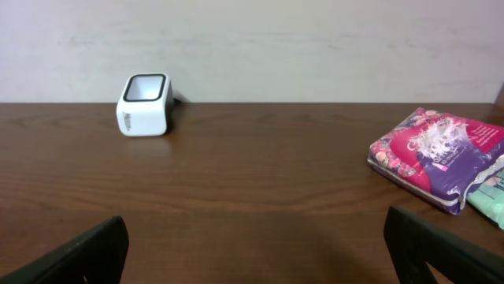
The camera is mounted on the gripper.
remaining end effector advance to the red-and-purple packet near x=438, y=155: 8.1 inches
tool tip to the teal packet near x=485, y=198: 13.9 inches
